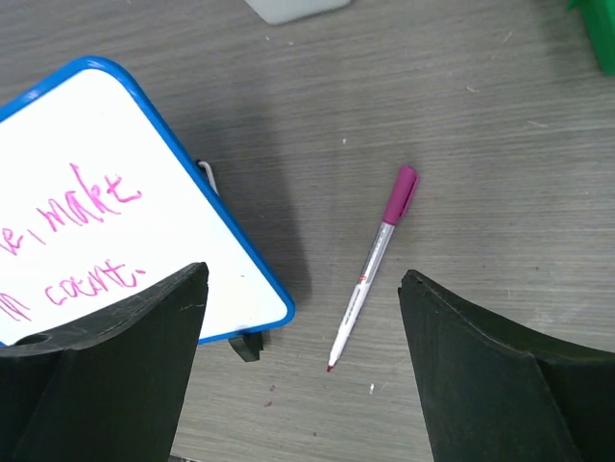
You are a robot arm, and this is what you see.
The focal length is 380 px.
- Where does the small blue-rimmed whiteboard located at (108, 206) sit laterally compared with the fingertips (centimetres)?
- Just about 12.3 cm left.
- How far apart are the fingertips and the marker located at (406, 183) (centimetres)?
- I estimate 15.2 cm.
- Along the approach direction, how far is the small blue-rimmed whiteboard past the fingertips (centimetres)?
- Something like 7.9 cm.
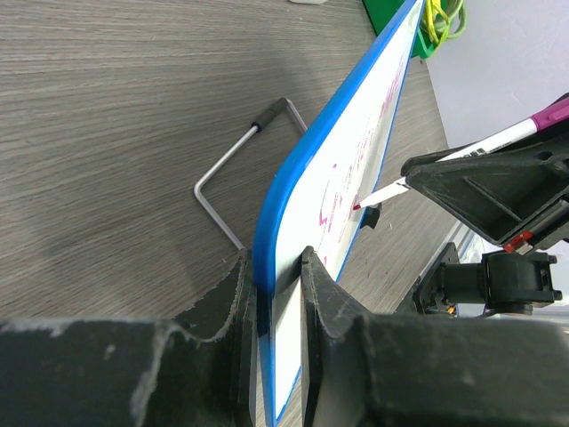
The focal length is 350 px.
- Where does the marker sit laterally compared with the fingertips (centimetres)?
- Just about 17.2 cm right.
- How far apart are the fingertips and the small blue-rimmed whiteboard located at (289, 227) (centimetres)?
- I estimate 4.5 cm.
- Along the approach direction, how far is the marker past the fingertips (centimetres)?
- Something like 10.2 cm.
